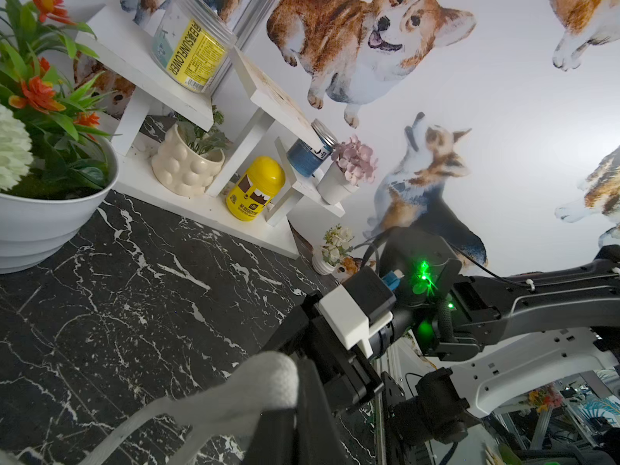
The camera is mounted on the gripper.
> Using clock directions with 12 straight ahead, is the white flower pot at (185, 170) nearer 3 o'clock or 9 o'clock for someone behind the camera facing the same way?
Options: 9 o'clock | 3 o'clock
9 o'clock
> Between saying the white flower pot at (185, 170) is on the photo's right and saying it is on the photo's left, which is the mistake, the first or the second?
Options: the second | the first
the first
